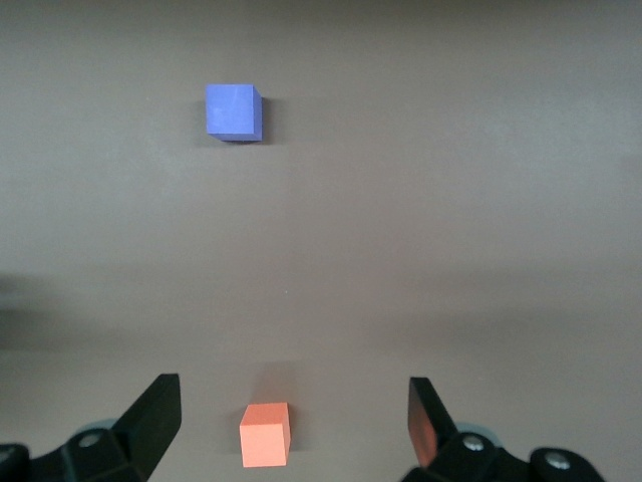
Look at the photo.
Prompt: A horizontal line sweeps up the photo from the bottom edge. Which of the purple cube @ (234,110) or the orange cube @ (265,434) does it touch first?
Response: The orange cube.

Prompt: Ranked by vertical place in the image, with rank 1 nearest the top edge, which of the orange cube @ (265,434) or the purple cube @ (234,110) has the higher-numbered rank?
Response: The orange cube.

